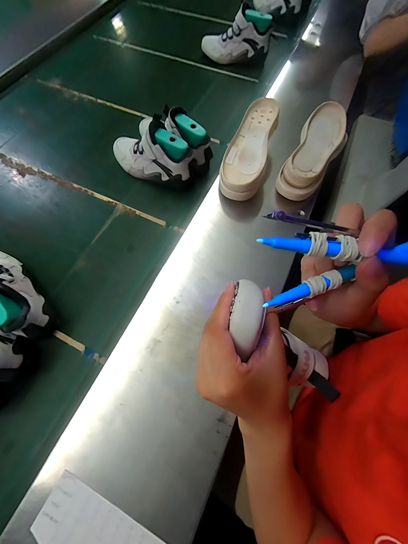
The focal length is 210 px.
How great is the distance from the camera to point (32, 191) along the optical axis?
531mm

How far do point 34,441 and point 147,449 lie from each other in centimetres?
19.3

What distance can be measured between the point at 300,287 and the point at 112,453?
37.4 cm

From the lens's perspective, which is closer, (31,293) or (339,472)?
(339,472)

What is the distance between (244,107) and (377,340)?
2.623 feet

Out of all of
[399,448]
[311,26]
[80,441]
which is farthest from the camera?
[311,26]

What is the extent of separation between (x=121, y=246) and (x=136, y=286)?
10.1 centimetres

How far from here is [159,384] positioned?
354 millimetres

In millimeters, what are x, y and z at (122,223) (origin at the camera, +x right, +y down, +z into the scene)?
(-193, -115, 496)

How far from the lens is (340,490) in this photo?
0.228 meters

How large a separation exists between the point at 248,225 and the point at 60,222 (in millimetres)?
444

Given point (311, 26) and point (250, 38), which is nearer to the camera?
point (250, 38)

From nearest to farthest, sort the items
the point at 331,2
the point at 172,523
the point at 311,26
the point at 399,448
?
the point at 399,448 → the point at 172,523 → the point at 311,26 → the point at 331,2

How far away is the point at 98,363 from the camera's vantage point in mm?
390

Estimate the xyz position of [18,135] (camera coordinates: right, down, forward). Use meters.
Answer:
(-0.524, -0.386, 0.594)

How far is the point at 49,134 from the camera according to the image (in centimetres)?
60.1

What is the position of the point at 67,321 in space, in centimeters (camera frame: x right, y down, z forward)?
(-27.2, 9.9, 42.0)

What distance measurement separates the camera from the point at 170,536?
28.9 cm

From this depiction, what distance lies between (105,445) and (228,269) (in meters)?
0.354

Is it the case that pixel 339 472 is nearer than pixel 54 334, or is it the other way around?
pixel 339 472

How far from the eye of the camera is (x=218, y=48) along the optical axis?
2.225 ft

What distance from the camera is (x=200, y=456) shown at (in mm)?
320

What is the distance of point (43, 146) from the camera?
0.584 m
